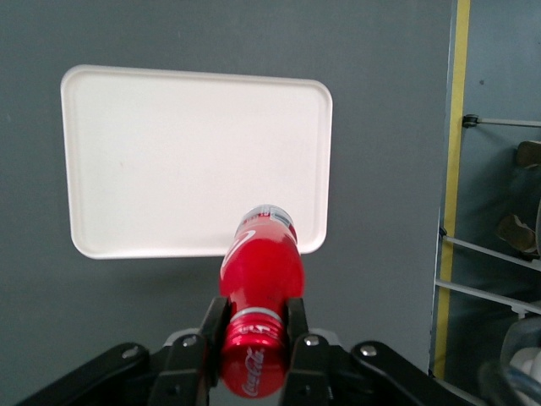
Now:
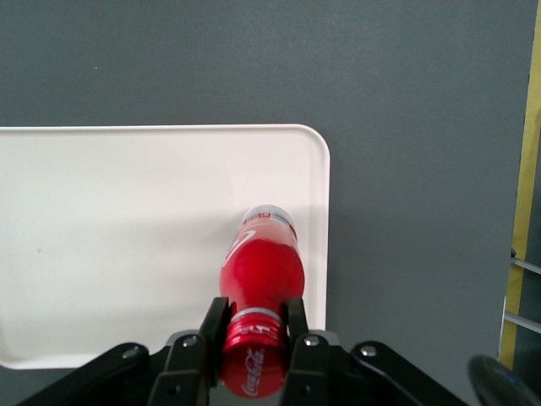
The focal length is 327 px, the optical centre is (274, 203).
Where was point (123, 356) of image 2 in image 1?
on the gripper
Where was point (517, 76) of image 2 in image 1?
[441, 64]
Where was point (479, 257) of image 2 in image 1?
[423, 180]
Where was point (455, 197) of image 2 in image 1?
[407, 138]
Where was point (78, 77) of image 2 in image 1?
[166, 39]
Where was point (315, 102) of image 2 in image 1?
[323, 70]
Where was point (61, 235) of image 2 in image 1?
[140, 153]
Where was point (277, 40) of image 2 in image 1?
[301, 27]
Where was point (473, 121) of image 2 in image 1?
[418, 89]
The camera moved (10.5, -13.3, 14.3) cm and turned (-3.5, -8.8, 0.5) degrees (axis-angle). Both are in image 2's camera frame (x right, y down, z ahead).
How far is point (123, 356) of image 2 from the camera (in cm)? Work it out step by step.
In image 1: it moves with the camera, so can't triangulate
Depth by eye ~ 10.0 cm
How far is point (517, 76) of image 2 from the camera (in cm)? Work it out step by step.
In image 1: (441, 64)
Lens distortion: small
With the camera's turn undone = (441, 64) rotated by (3.5, 8.8, -0.5) degrees = (515, 22)
Parallax in y = 22 - 76 = -54 px
Pixels from centre = 22 - 203 = -181 px
Depth = (focal length * move down - pixels from centre * move ahead) / parallax = (327 * (-13.3) - (-181) * 14.3) / (-54) = (-4349.1 - (-2588.3)) / (-54) = -1760.8 / (-54) = 32.6 cm
